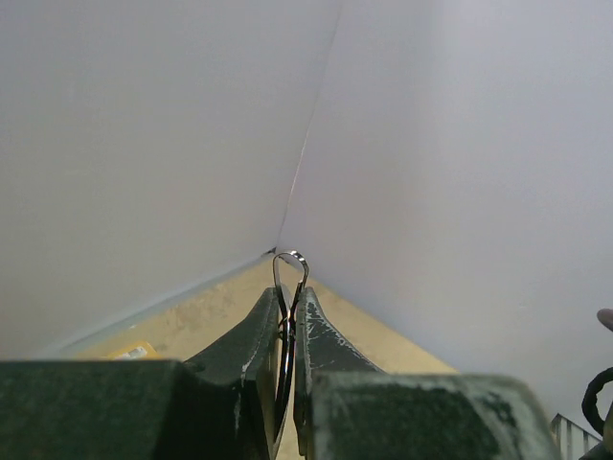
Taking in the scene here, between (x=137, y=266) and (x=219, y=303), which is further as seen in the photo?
(x=219, y=303)

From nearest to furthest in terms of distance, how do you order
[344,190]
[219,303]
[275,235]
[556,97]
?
[556,97] → [219,303] → [344,190] → [275,235]

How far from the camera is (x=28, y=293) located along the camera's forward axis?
509 millimetres

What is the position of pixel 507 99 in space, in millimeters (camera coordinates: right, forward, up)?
(346, 651, 236)

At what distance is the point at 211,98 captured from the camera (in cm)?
61.1

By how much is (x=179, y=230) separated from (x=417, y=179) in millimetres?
483

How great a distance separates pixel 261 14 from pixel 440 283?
2.029 ft

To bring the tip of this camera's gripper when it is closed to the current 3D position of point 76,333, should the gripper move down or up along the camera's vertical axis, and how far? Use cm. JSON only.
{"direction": "down", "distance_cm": 13.9}

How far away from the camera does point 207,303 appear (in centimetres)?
75.2

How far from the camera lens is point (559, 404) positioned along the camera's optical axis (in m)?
0.726

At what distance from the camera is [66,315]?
57.4 cm

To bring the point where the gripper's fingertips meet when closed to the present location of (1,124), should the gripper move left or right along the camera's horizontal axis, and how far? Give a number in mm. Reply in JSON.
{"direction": "left", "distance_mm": 328}

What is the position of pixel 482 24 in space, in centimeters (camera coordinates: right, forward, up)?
(30.0, 64.6, 36.6)

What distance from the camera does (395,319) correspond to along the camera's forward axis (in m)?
0.876

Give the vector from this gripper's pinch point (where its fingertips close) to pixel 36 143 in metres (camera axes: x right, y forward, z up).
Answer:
(-0.316, 0.287, 0.131)

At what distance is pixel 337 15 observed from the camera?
2.566 ft

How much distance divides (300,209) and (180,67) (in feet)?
1.586

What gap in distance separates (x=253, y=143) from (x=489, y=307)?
58.1 centimetres

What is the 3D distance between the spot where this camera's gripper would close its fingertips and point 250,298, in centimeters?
67.6

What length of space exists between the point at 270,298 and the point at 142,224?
556mm

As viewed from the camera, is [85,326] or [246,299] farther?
[246,299]

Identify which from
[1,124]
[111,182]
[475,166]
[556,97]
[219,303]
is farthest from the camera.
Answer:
[219,303]

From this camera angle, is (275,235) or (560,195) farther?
(275,235)

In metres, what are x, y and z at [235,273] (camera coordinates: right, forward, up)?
(-0.177, 0.866, -0.094)

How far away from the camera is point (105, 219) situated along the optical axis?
0.556 metres

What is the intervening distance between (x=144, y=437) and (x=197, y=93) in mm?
628

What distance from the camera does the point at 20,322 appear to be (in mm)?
518
